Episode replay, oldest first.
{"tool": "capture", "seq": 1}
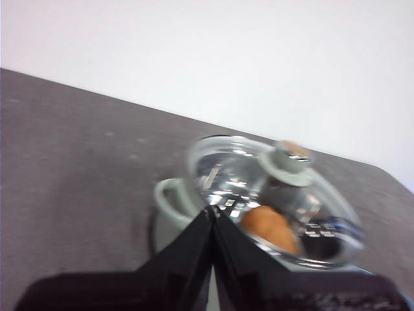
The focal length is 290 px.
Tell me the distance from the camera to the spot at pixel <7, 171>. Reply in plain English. It's about 0.418 m away.
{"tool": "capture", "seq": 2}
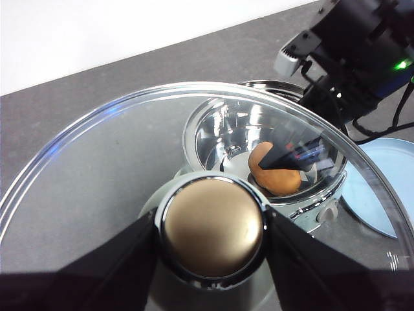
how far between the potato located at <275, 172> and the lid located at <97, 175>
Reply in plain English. roughly 0.345 m
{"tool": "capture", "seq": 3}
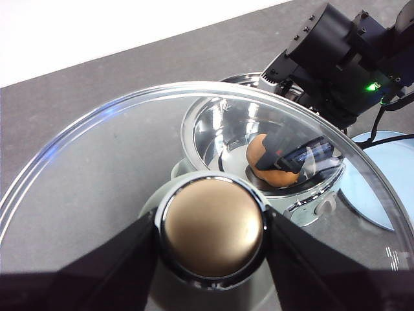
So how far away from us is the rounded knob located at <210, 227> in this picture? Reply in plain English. About 0.095 m.
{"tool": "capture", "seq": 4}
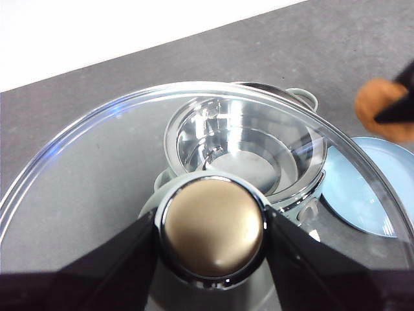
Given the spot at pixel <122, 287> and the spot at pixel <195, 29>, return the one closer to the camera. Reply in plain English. The closer one is the spot at pixel <122, 287>.
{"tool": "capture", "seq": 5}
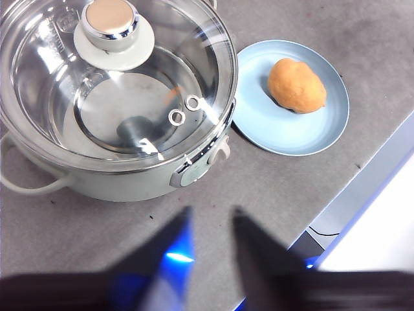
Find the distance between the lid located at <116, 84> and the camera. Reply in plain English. It's about 0.390 m away.
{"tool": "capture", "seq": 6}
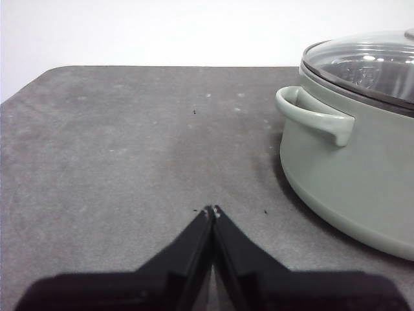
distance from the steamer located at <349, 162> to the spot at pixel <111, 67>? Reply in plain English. Estimated: 0.664 m.
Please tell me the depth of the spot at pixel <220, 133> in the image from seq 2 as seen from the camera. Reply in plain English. It's 0.487 m away.
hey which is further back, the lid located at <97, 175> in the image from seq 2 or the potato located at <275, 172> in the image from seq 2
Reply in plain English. My answer is the lid.
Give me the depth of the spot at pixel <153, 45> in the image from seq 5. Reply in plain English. Its depth is about 0.275 m.
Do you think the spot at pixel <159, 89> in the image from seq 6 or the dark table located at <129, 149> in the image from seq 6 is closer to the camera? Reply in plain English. The dark table located at <129, 149> in the image from seq 6, I think.
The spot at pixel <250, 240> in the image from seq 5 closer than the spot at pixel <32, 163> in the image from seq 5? yes
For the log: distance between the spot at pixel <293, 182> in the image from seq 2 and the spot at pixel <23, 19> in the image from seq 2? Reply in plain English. My estimate is 0.666 m.
